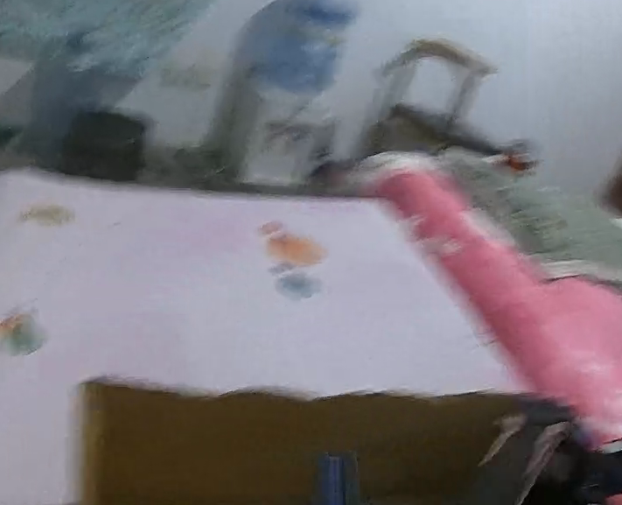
How far away does the surface at 552,4 sit from the point where this was shot? Reply in plain English.
The z-distance from the camera to the surface at 552,4 is 84.1 inches.
Looking at this photo, what's the depth of the surface at 150,351? Reply in plain English.
Seen from the camera, the surface at 150,351 lies at a depth of 16.5 inches.
Can you tell me which is farther away, the surface at 461,173 or the surface at 279,458? Reply in plain English.
Of the surface at 461,173 and the surface at 279,458, the one sitting further away is the surface at 461,173.
Tell me how far into the scene the surface at 105,438 sits, measured from the camera. Reply in plain English.
The distance from the camera to the surface at 105,438 is 10.1 inches.
How far are the surface at 461,173 and the surface at 260,57 from each other? Reply in plain English.
The straight-line distance between the surface at 461,173 and the surface at 260,57 is 49.1 inches.
Does the camera see the surface at 260,57 at a greater distance than the surface at 606,271? Write 1 for yes and 0 for no.
1
How far off is the surface at 606,271 from the surface at 279,458? Reply in plain English.
The distance separating the surface at 279,458 and the surface at 606,271 is roughly 30.5 inches.
